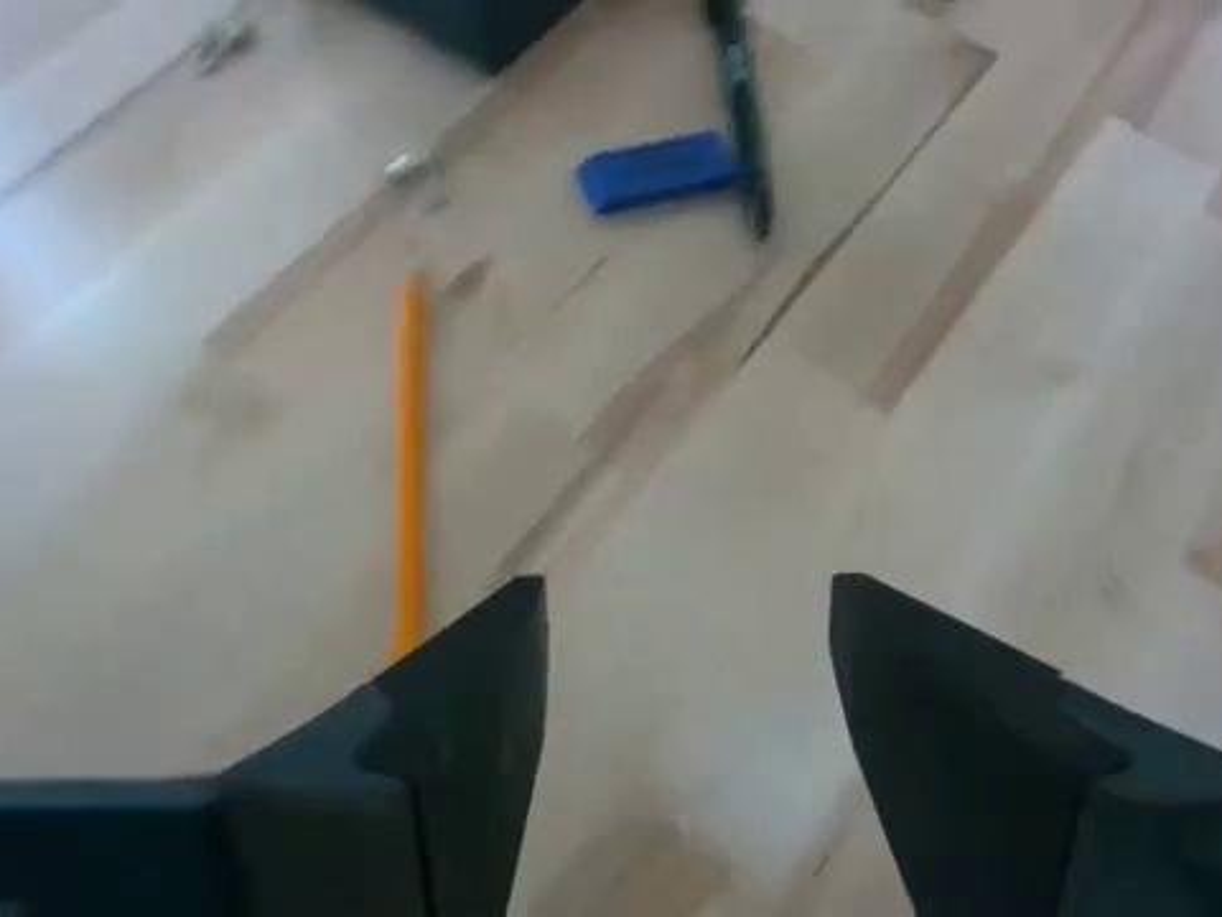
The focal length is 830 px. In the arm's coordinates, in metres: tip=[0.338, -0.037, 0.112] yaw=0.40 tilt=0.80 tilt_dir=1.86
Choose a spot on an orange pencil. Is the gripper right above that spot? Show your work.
Orange pencil: at (408, 459)
Spot straight below the gripper: (611, 722)
Error right in the picture: about -0.056 m
Error up in the picture: about 0.068 m
Picture right, in the arm's axes = (cos(yaw), sin(yaw)) = (cos(0.40), sin(0.40)) = (0.921, 0.389)
Picture up, in the arm's axes = (-sin(yaw), cos(yaw)) = (-0.389, 0.921)
Move = error right * picture right + error up * picture up = -0.056 * (0.921, 0.389) + 0.068 * (-0.389, 0.921) = (-0.078, 0.041) m
Goal = tip + move = (0.338, -0.037) + (-0.078, 0.041) = (0.260, 0.004) m
Distance to move = sqrt((-0.078)^2 + 0.041^2) = 0.088 m
Lined up (within 0.02 m)? 0.088 >= 0.02, so no
